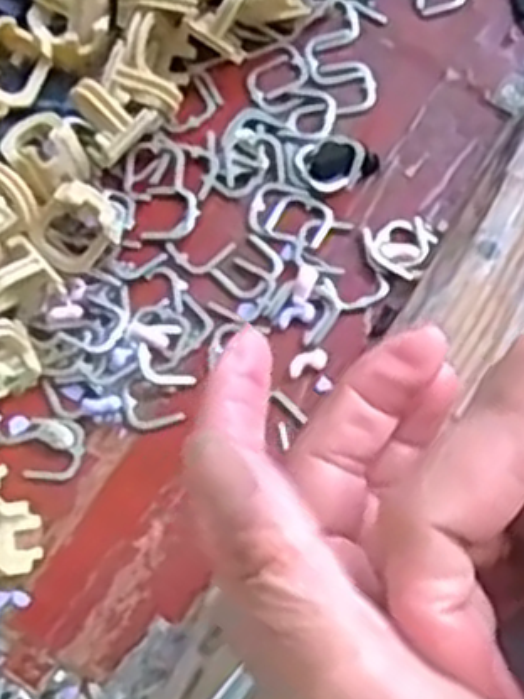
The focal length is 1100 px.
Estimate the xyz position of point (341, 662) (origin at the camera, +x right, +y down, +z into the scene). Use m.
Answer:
(0.013, 0.052, 0.181)

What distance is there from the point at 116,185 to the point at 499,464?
19.9 cm

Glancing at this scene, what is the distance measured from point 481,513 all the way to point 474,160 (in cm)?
18.3

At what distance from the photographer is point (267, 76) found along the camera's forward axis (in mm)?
366

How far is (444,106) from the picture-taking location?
35.8cm

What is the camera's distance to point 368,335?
1.098 feet

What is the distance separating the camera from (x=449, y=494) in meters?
0.193

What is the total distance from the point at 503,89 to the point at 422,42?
0.103 ft

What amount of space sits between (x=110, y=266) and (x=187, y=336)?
1.33 inches

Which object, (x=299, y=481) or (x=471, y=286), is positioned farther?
(x=471, y=286)

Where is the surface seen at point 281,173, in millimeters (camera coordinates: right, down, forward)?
(6, -55, 351)

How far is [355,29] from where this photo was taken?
1.205 ft

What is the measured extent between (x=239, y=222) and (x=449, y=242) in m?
0.066

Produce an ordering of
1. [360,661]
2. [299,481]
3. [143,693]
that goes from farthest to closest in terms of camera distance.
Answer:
[143,693], [299,481], [360,661]

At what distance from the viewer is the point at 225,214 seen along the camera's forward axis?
1.148 feet

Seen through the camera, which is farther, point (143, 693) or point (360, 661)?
point (143, 693)

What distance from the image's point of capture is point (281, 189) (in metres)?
0.350

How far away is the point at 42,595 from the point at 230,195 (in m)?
0.135

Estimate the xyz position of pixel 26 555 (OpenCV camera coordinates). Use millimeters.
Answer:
(-68, 59, 320)

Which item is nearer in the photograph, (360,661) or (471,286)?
(360,661)

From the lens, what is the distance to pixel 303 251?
34.3cm

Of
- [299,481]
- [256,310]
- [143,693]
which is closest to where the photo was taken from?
[299,481]

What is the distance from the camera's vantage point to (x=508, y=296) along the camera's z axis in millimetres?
319
